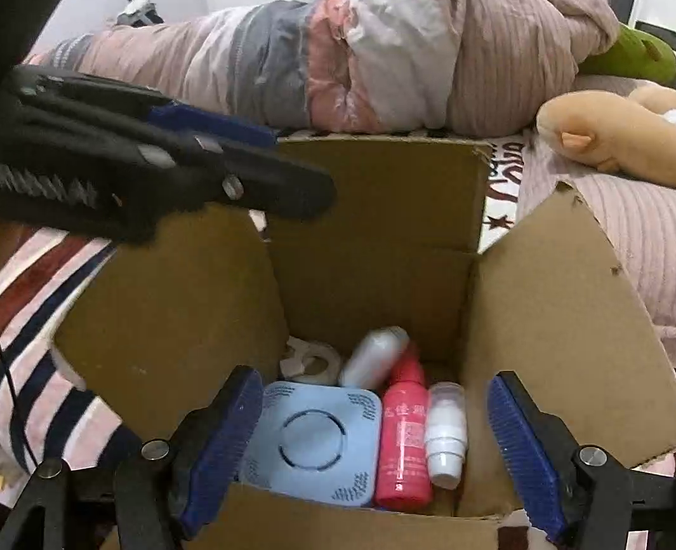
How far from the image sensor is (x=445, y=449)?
7.55 inches

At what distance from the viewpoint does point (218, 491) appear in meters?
0.07

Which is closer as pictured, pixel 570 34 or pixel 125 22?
pixel 570 34

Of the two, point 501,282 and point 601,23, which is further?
point 601,23

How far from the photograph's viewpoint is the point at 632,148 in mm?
319

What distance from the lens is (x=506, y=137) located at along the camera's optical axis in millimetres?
624

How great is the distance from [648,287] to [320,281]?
25.1cm

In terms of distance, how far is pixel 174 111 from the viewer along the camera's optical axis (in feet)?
0.48

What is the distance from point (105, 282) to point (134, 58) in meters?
0.74

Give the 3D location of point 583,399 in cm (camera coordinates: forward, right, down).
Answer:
(10.9, 8.2, 4.3)

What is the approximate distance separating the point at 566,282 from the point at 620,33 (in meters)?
0.74

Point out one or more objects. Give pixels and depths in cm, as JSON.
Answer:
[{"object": "small white pump bottle", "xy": [445, 435], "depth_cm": 19.8}, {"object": "open cardboard box", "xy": [384, 202], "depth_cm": 20.9}, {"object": "red bottle", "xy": [403, 444], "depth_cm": 20.5}]

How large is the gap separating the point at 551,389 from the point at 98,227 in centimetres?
15.0

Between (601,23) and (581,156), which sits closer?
(581,156)

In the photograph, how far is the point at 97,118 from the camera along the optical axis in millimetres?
77

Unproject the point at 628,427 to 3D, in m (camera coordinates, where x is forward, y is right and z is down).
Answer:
(0.087, 0.087, 0.047)

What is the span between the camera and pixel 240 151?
10.5cm

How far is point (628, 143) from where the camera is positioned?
0.32 meters
